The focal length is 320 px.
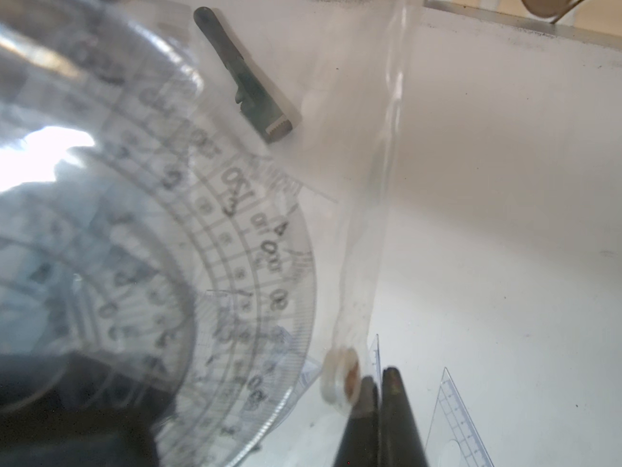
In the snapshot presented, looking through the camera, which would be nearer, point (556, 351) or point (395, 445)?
point (395, 445)

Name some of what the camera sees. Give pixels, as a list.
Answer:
- protractor (226, 227)
- white snap button (340, 382)

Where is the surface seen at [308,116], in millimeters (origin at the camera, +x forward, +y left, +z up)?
(365, 1, 125)

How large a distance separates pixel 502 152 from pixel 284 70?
26.7 cm

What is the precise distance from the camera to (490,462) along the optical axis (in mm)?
237

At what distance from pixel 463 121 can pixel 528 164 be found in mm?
78

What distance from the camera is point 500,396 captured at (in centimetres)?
24.5

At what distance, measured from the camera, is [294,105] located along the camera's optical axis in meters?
0.374

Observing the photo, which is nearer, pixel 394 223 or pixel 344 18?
pixel 394 223

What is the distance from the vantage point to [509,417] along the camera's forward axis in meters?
0.239

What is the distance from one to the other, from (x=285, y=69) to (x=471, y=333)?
342 mm

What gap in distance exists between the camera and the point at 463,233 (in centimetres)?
28.4

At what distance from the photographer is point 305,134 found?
0.360 meters

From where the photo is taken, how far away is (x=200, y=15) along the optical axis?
1.455 ft

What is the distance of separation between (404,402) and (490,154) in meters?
0.288

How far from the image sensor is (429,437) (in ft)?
0.835

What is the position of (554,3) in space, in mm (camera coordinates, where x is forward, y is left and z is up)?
(304, -275, 244)

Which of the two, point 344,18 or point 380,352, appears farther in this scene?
point 344,18
